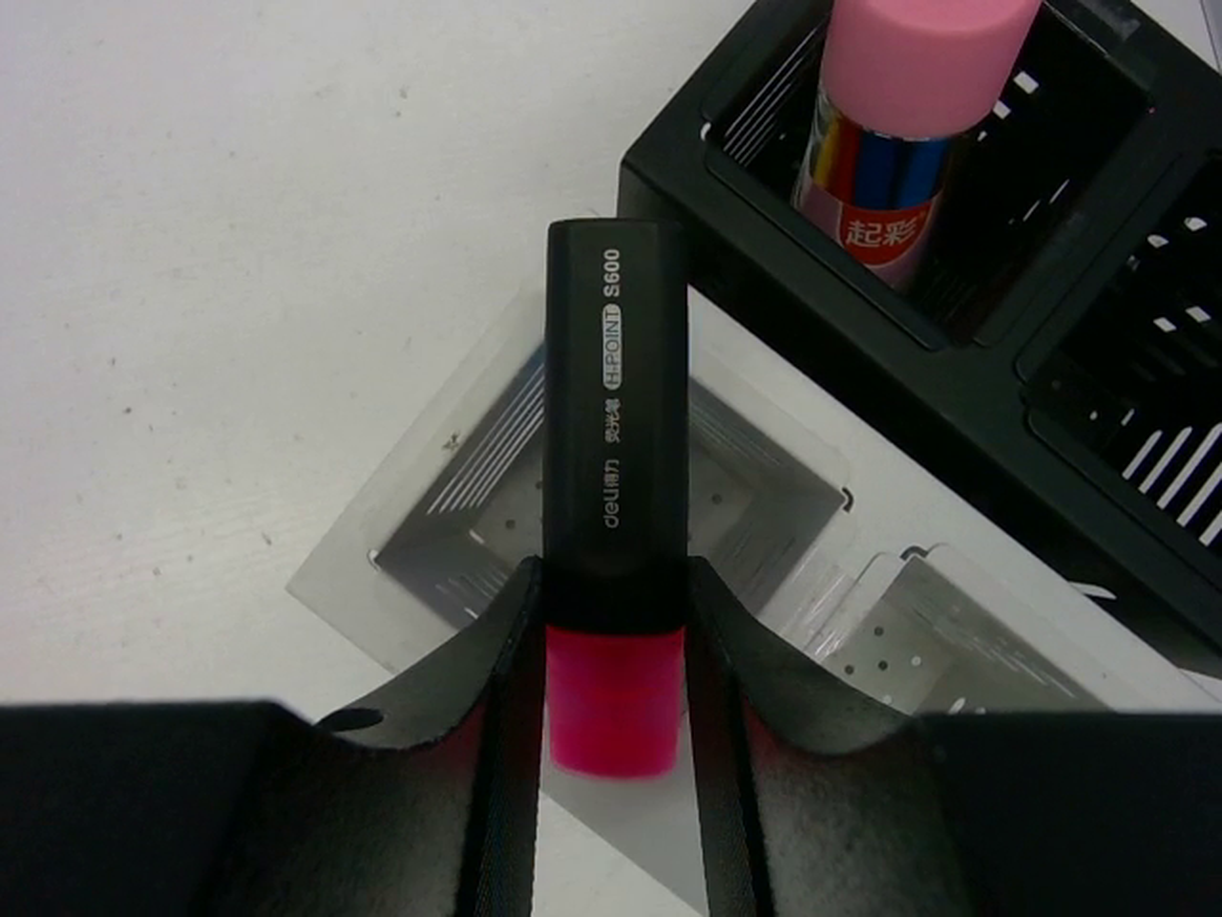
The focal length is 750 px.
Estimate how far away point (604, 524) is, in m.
0.138
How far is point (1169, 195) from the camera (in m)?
0.170
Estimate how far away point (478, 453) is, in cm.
17.5
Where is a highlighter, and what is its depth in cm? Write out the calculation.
Pixel: (617, 285)
Edges: (614, 220), (614, 776)
Size in the image = 776 - 220 = 556 px
True size: about 10.6 cm
Depth = focal length * true size / size in the image = 750 * 10.6 / 556 = 14.3 cm
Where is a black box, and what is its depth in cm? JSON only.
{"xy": [1033, 258], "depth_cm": 16.9}
